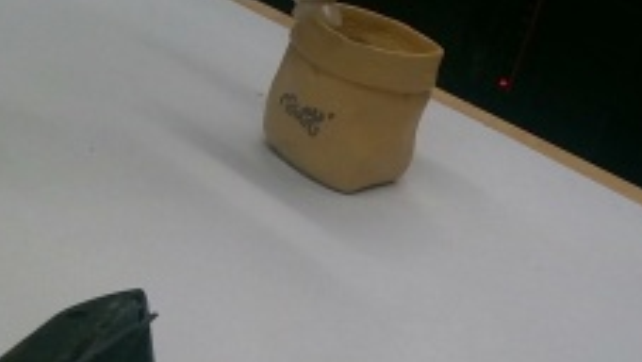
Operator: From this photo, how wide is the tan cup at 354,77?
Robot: 7.8 cm
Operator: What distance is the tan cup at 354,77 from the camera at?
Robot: 28.9 cm
